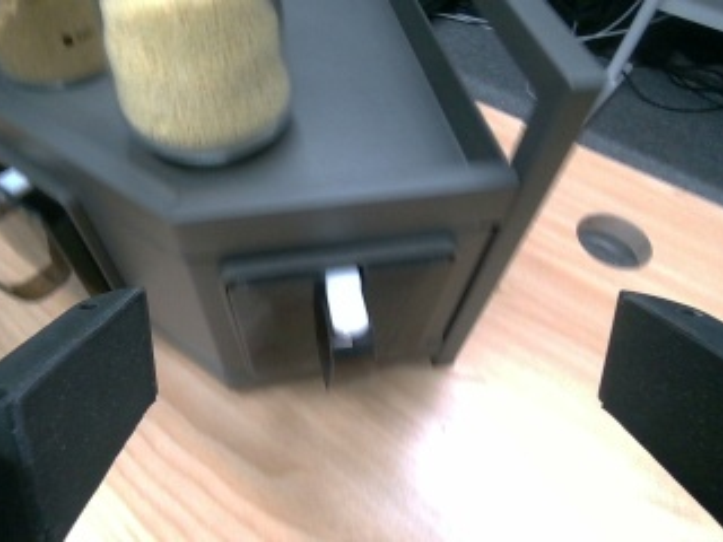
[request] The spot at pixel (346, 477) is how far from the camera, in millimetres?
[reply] The spot at pixel (346, 477) lies at roughly 213 millimetres from the camera.
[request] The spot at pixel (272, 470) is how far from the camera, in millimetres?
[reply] The spot at pixel (272, 470) lies at roughly 210 millimetres from the camera.
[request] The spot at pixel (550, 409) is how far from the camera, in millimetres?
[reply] The spot at pixel (550, 409) lies at roughly 246 millimetres from the camera.
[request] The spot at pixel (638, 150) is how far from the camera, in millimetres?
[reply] The spot at pixel (638, 150) lies at roughly 1599 millimetres from the camera.
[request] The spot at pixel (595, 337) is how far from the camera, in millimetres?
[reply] The spot at pixel (595, 337) lies at roughly 278 millimetres from the camera.
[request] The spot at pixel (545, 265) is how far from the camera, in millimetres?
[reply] The spot at pixel (545, 265) lies at roughly 309 millimetres from the camera.
